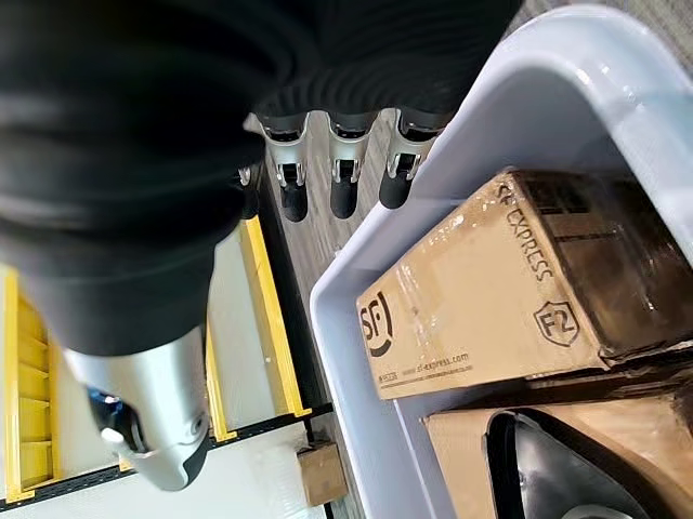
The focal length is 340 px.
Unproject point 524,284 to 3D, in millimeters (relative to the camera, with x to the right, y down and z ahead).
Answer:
(124, 6, 219)

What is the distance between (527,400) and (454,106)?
28.8cm

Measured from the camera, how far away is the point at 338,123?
0.116m

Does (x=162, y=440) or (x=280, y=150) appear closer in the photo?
(x=162, y=440)

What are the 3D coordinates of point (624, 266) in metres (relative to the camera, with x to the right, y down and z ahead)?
(0.188, -0.006, 0.219)

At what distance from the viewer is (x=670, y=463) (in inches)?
7.72

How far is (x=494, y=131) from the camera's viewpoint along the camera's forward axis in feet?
0.650

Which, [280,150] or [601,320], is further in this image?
[601,320]

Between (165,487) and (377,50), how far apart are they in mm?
112

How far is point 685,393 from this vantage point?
0.628 feet

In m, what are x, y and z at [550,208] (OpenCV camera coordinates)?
(0.141, -0.043, 0.219)

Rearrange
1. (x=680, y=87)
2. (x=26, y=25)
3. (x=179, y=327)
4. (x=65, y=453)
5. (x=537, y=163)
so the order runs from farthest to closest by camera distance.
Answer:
(x=65, y=453)
(x=537, y=163)
(x=680, y=87)
(x=179, y=327)
(x=26, y=25)

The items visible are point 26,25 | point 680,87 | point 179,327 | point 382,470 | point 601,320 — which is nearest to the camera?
point 26,25

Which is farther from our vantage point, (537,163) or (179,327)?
(537,163)

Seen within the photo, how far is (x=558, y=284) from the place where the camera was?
0.660ft

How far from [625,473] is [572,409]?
0.045 meters

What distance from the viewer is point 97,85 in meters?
0.043

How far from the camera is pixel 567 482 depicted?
0.257 metres

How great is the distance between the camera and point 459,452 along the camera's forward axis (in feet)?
1.143

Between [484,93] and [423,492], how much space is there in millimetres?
425

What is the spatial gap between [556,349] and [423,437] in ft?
0.879

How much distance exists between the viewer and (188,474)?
0.288 feet

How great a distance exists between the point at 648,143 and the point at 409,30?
0.328 feet
